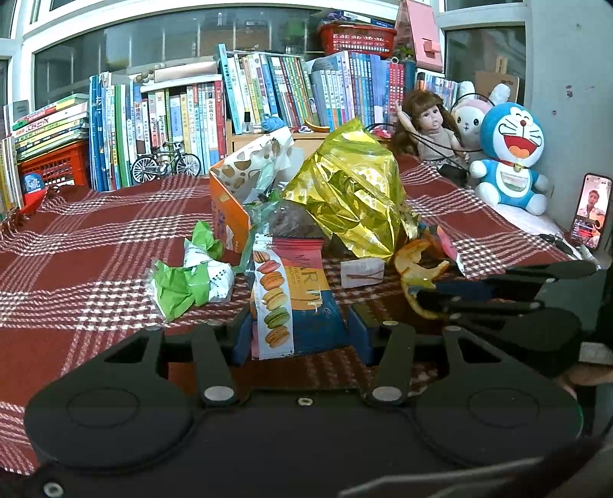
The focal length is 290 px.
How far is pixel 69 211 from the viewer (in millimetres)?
428

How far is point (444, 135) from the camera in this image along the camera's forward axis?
638 mm

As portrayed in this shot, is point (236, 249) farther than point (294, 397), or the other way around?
point (236, 249)

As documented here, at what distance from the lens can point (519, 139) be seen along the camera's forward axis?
45.5 cm

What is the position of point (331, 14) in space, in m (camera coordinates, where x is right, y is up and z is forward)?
(0.071, 0.601, 0.580)

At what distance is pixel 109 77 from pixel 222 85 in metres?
0.286

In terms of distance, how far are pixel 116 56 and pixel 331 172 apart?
925mm

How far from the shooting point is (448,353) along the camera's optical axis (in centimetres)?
7.4

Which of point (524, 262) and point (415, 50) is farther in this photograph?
point (415, 50)

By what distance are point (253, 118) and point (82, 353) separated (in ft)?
2.132

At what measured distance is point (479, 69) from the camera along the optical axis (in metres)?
0.660

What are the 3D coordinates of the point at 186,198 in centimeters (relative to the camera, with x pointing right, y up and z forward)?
(-21.3, 7.7, 48.1)

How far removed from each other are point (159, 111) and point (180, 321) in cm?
57.8

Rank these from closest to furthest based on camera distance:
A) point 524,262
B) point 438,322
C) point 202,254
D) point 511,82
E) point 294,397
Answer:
point 294,397 → point 438,322 → point 202,254 → point 524,262 → point 511,82

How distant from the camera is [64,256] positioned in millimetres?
294

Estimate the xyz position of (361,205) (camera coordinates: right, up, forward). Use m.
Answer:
(0.059, 0.037, 0.292)

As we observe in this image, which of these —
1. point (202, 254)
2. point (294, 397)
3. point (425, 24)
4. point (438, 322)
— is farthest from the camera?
point (425, 24)

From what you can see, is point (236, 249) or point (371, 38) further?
point (371, 38)

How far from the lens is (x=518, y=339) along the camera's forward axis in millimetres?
109

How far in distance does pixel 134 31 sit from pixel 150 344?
1.032 m

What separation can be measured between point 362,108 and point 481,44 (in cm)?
48.9

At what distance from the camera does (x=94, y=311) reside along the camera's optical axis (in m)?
0.218

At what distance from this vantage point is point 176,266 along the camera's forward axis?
0.296 m
